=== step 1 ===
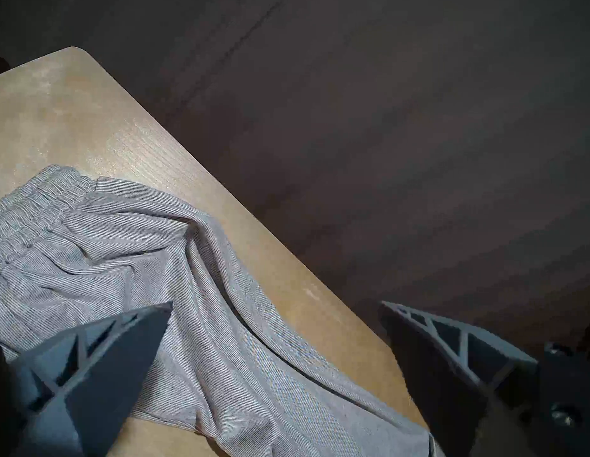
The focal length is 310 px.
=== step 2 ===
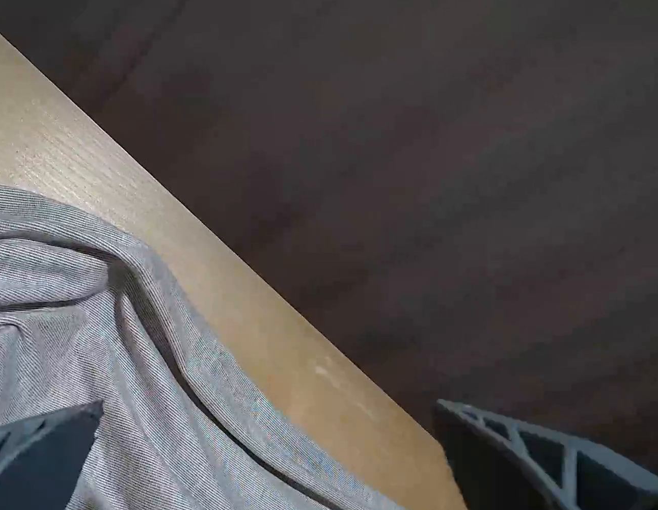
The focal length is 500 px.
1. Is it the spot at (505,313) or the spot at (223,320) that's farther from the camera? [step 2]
The spot at (505,313) is further.
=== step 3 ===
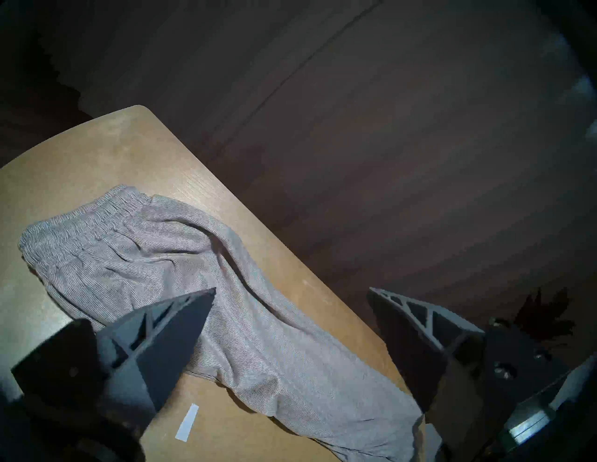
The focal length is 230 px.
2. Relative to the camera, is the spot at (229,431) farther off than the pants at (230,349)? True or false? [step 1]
false
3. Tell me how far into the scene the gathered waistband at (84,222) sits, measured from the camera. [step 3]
Approximately 194 millimeters.
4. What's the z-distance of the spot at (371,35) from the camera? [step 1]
Approximately 713 millimeters.
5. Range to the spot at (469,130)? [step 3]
Estimated at 704 millimeters.
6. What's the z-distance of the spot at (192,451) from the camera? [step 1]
About 262 millimeters from the camera.
